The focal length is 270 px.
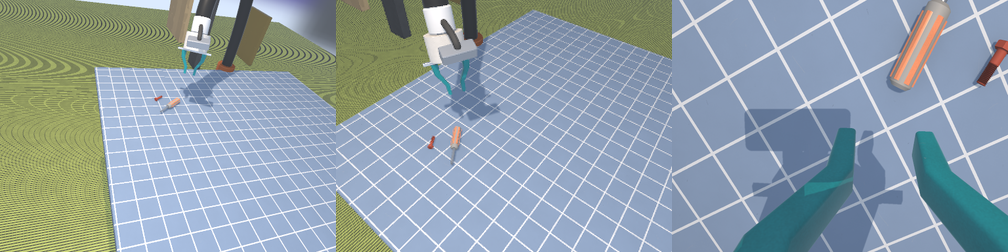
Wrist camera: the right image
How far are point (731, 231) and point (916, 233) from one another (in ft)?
0.592

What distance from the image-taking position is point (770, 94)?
23.7 centimetres

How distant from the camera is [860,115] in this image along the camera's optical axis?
0.757 ft

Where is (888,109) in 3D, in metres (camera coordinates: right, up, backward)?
(0.042, 0.014, -0.226)

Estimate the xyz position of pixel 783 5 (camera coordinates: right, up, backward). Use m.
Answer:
(-0.045, 0.097, -0.219)

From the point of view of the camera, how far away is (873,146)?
0.771 feet

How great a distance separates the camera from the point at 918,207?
24.2 centimetres

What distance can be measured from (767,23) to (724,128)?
0.328 ft

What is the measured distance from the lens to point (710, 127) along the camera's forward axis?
25.1 centimetres

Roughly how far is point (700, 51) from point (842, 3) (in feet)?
0.415

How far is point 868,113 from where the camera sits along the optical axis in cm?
22.9

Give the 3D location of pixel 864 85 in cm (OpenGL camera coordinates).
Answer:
(2.1, 3.4, -22.5)

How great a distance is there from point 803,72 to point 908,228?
0.560ft

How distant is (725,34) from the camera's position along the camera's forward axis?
0.231 meters

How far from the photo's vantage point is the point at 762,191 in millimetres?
259

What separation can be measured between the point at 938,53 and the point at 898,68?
0.128 feet

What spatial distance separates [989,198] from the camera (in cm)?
23.2
